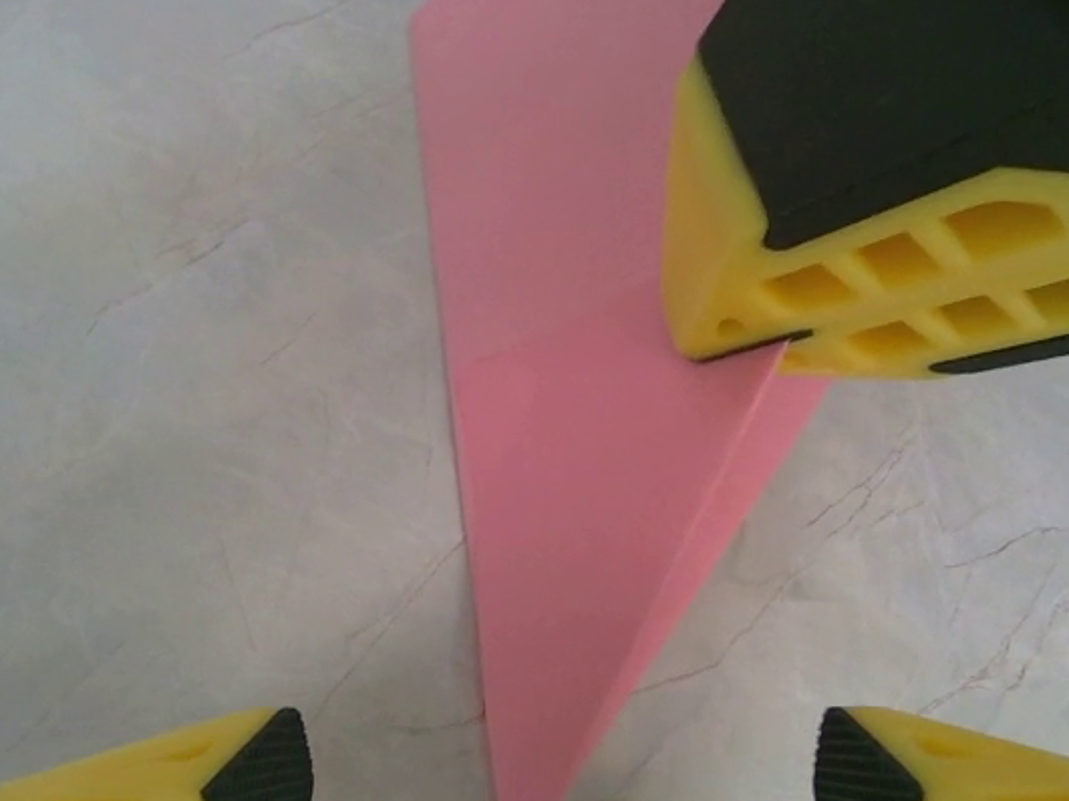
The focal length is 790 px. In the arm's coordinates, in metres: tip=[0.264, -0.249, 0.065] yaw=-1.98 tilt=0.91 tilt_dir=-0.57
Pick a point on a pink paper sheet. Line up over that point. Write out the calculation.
Pink paper sheet: at (617, 459)
Where the gripper would land: (503, 770)
Error right in the image ≈ 0.015 m
Error up in the image ≈ 0.049 m
Image right, in the arm's axes = (cos(yaw), sin(yaw)) = (cos(-1.98), sin(-1.98)) = (-0.398, -0.917)
Image up, in the arm's axes = (-sin(yaw), cos(yaw)) = (0.917, -0.398)
Move = error right × image right + error up × image up = 0.015 × (-0.398, -0.917) + 0.049 × (0.917, -0.398) = (0.039, -0.033) m
Goal = tip + move = (0.264, -0.249) + (0.039, -0.033) = (0.303, -0.282) m
Length of the move = √(0.039² + (-0.033)²) = 0.051 m
Lined up to begin with (within 0.02 m)? 0.051 ≥ 0.02, so no
